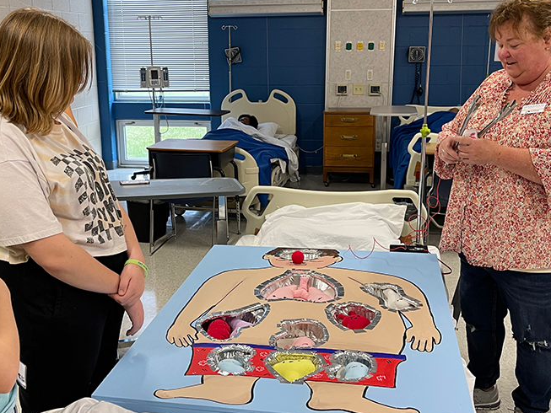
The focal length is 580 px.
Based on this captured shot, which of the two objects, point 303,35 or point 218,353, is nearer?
point 218,353

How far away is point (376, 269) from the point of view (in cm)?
202

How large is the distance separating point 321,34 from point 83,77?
17.9ft

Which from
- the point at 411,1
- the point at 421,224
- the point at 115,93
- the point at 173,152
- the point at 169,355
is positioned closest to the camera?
the point at 169,355

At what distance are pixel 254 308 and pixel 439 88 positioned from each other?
5.32 m

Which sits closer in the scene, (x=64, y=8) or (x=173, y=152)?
(x=173, y=152)

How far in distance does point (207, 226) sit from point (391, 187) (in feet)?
7.47

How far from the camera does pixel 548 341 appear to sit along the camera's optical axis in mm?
1892

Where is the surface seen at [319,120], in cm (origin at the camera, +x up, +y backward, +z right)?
(99, -677, 50)

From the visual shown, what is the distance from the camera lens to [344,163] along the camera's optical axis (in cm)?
629

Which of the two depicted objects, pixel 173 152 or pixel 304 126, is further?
pixel 304 126

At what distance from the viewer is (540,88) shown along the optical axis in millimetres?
1757

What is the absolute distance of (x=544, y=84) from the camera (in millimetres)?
1750

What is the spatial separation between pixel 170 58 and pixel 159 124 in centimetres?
82

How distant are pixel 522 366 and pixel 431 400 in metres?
0.84

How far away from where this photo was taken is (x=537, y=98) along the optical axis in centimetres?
175

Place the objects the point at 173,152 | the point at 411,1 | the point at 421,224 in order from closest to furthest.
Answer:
the point at 421,224
the point at 173,152
the point at 411,1

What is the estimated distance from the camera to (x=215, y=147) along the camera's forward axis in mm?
4536

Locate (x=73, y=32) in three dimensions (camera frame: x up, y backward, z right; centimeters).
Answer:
(40, -134, -47)

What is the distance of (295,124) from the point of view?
673 centimetres

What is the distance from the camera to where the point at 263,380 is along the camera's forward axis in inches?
52.9

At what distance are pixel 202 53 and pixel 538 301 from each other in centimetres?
588

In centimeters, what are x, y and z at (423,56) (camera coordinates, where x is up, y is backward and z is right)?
(160, -630, 158)
